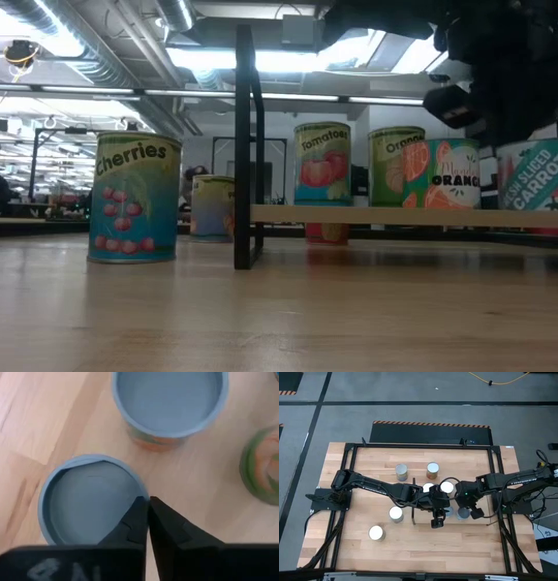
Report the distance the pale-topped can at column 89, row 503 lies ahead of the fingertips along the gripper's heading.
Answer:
The pale-topped can at column 89, row 503: 0.5 cm.
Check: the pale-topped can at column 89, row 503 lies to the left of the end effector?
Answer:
Yes
